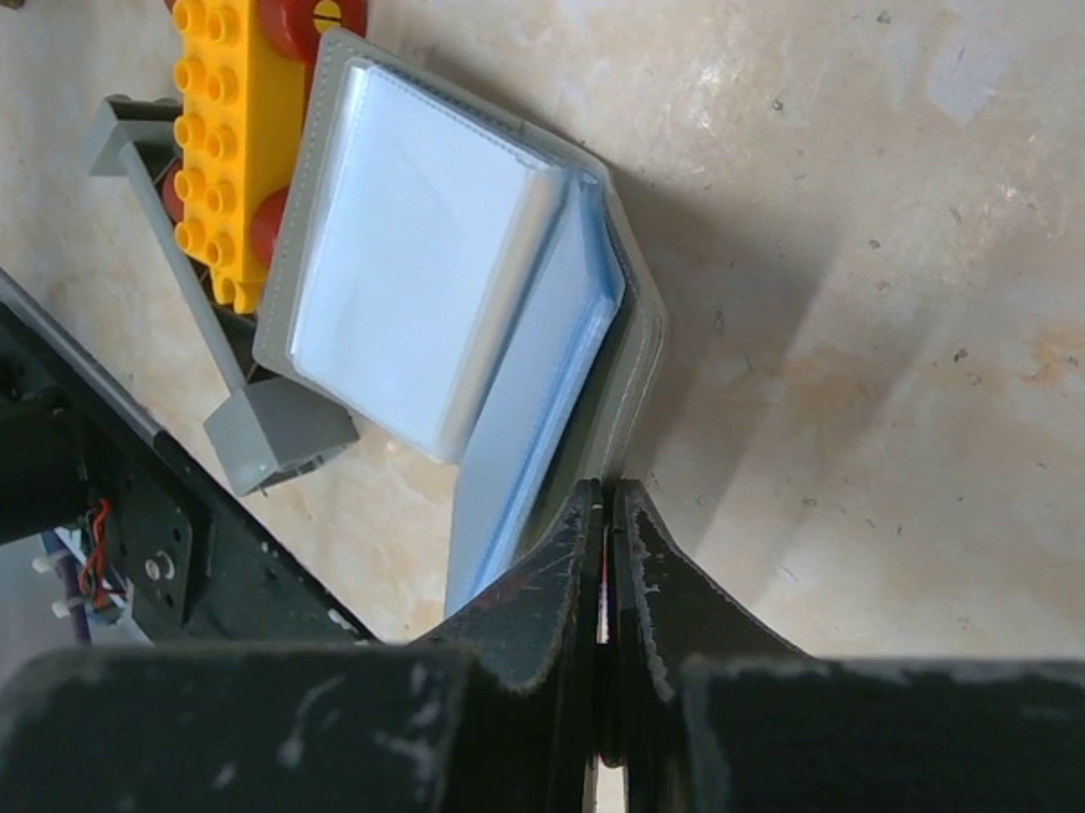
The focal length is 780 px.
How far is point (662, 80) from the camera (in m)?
0.18
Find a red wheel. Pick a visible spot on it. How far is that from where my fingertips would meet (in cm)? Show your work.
Where the fingertips would meet: pixel (612, 495), depth ≈ 14.9 cm
Red wheel: pixel (269, 215), depth ≈ 23.5 cm
Forward = object depth - fingertip depth = 23.5 - 14.9 = 8.6 cm
Right of the fingertips ≈ -10.6 cm
Down from the fingertips ≈ -7.3 cm
Total distance = √(forward² + right² + down²) = √(8.6² + (-10.6)² + (-7.3)²) = 15.5 cm
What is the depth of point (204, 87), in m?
0.22
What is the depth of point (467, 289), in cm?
19.8
